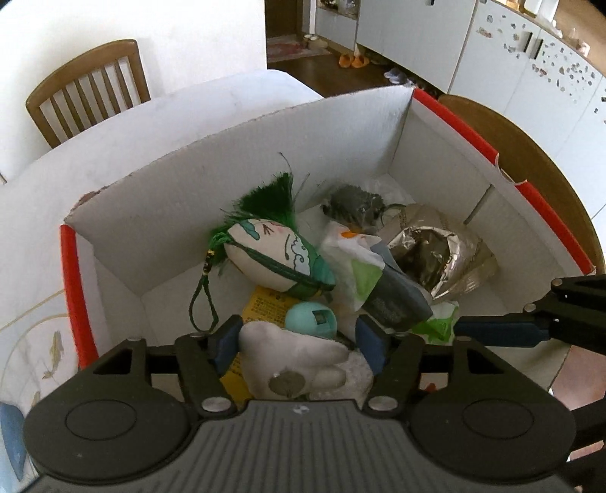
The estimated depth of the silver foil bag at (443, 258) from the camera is 173 millimetres.
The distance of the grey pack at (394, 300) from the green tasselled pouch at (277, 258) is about 81 millimetres.
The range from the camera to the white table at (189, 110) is 348 millimetres.
